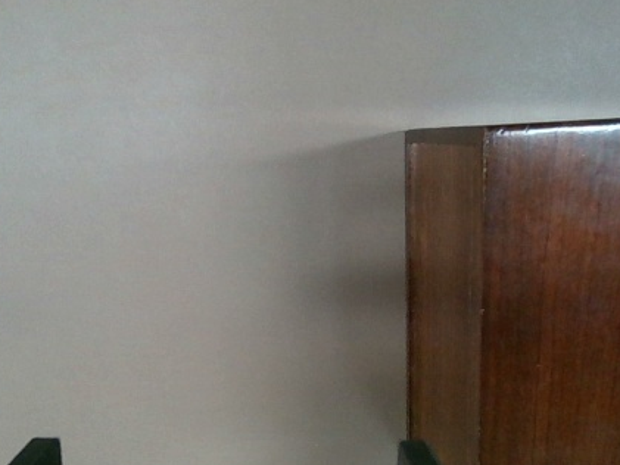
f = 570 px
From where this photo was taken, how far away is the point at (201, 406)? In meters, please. 0.587 m
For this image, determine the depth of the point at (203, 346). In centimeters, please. 57.7 cm
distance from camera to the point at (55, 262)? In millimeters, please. 555 mm
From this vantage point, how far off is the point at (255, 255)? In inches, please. 22.3 in
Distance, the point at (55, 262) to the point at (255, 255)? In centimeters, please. 20.2 cm
